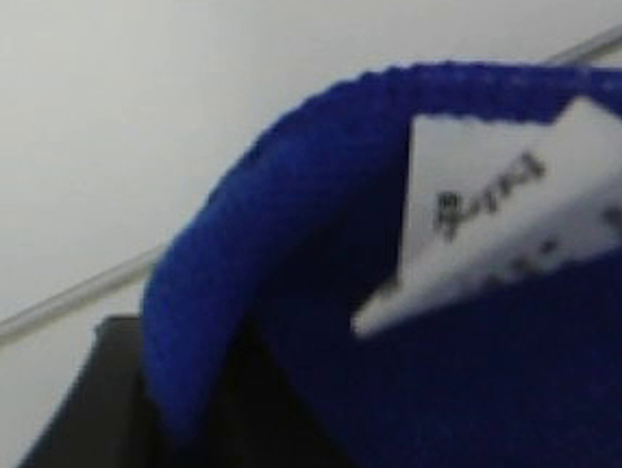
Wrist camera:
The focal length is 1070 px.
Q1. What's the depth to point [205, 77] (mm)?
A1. 202 millimetres

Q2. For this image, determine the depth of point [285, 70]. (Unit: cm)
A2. 19.9 centimetres

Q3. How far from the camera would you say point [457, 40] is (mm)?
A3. 195 millimetres

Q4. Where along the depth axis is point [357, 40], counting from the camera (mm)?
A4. 199 millimetres

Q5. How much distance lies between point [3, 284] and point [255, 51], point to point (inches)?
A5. 2.5 inches

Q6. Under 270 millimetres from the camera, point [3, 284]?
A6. yes

